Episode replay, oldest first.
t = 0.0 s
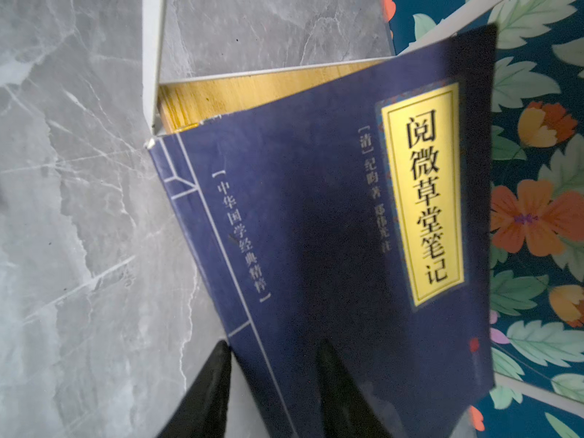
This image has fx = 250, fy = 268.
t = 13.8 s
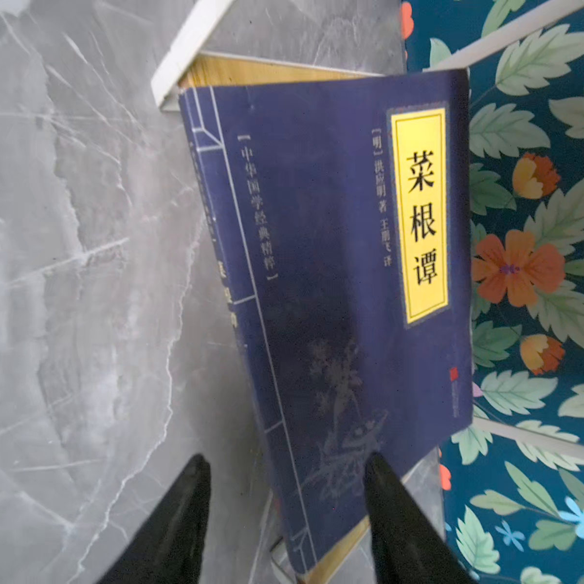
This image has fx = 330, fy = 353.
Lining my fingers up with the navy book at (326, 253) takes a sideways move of 2.0 centimeters to the right.
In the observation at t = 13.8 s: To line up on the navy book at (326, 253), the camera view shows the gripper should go up.
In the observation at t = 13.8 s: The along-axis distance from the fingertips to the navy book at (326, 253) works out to 6.6 centimeters.
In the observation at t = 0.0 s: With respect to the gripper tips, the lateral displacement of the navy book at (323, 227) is 2.2 centimeters to the right.
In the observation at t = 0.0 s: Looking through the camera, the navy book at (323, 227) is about 10.0 centimeters away.
